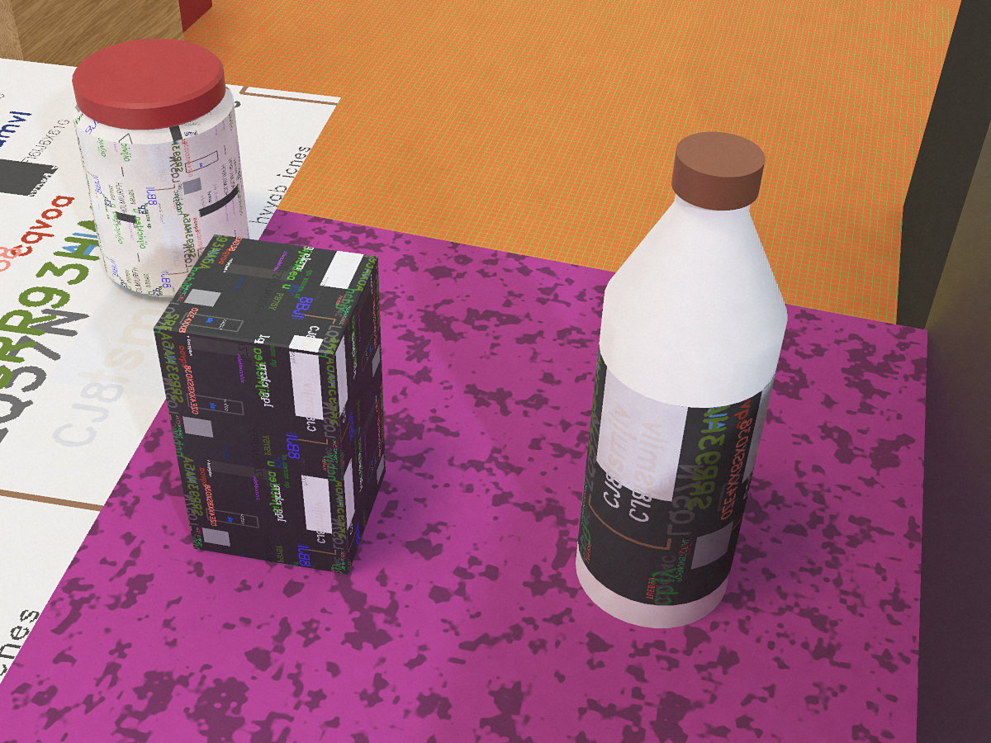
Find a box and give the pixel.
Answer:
[277, 399]

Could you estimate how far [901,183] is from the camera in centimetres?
217.2

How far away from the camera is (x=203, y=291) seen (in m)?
0.496

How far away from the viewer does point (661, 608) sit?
0.525 meters

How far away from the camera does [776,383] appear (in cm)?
66.0

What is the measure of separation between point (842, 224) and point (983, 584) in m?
1.713

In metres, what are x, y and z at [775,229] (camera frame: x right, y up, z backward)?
(0.456, 0.231, -2.049)

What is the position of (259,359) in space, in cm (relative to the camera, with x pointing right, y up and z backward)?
(-9.0, 0.5, -47.9)

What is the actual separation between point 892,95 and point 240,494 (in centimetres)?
216.4

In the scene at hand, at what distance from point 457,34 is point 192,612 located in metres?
2.186

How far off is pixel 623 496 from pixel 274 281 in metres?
0.163

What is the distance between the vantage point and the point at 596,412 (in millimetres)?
490

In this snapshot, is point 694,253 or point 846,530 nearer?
point 694,253

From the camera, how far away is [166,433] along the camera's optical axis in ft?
2.023

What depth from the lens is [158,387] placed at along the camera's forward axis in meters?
0.642

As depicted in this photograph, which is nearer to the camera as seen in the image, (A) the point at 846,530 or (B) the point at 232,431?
(B) the point at 232,431

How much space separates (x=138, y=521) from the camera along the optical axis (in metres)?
0.571

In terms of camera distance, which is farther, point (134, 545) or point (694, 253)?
point (134, 545)
